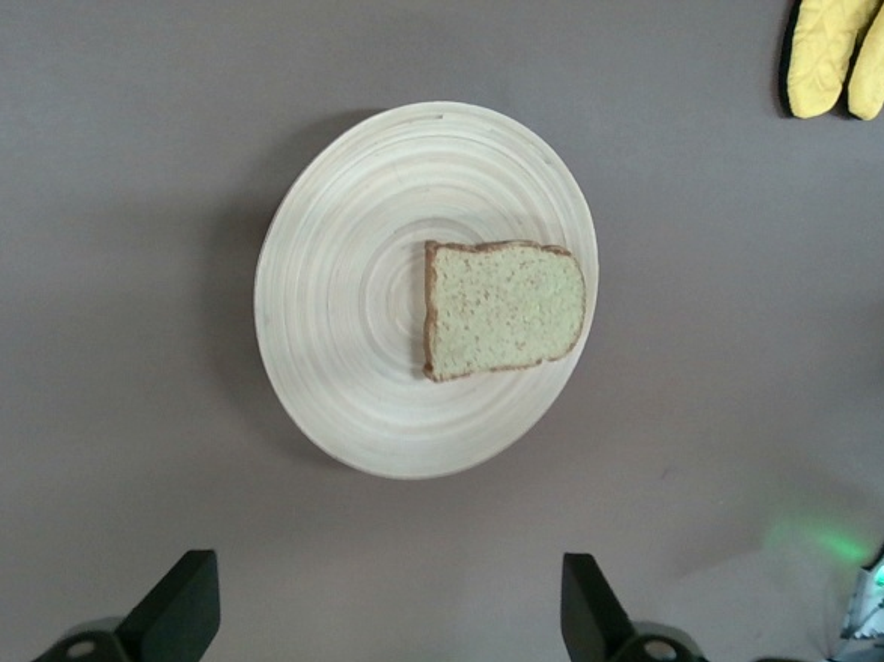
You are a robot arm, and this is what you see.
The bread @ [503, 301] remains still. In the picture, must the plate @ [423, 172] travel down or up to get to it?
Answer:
down
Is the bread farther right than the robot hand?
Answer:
yes
